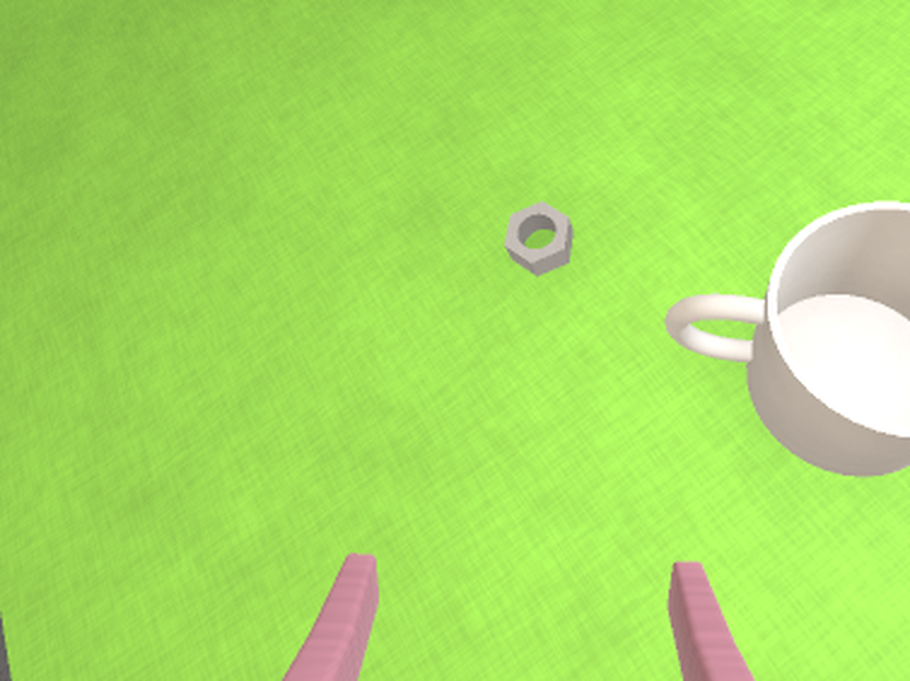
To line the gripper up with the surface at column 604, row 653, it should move 3.1 cm to the right and 13.6 cm down.
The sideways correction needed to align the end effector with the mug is 15.9 cm to the right.
